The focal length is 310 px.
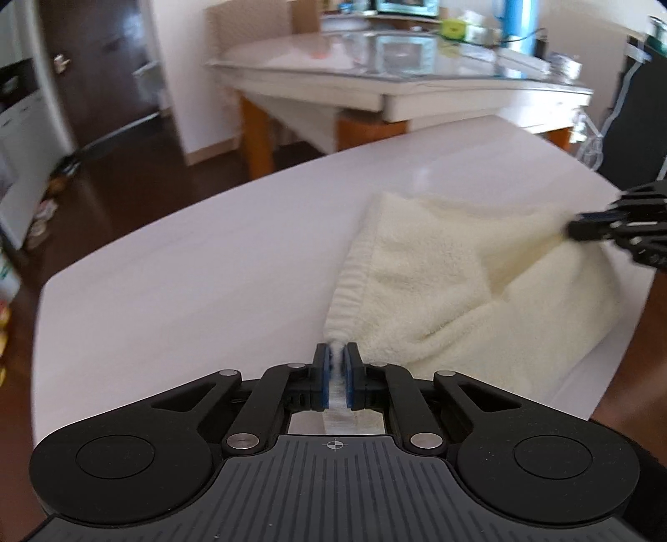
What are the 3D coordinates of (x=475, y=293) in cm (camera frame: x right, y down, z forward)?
(9.9, 1.2, 20.3)

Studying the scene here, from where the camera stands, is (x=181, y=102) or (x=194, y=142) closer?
(x=181, y=102)

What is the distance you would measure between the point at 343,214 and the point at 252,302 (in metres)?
0.124

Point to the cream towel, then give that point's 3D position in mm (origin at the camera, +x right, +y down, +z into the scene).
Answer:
(479, 284), at (104, 6, 207)

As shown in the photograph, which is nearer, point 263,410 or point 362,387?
point 263,410

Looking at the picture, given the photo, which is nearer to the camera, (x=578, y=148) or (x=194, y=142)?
(x=578, y=148)

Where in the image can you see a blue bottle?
(510, 31)

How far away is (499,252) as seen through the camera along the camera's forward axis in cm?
22.8

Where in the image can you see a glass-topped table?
(396, 70)

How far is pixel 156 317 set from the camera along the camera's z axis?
0.222 metres

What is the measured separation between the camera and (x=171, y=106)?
4.628ft

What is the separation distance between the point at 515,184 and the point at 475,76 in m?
0.221

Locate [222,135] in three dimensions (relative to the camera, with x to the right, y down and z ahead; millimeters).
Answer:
(-683, -856, 1676)

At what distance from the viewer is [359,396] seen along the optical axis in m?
0.099

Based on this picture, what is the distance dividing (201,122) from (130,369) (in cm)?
178.7

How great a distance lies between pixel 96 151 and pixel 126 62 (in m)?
0.935

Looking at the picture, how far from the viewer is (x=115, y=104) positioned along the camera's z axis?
2.164 m

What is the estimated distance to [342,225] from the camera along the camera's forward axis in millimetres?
285

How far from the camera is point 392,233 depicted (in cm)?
23.6

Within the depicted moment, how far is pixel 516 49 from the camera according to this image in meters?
0.641
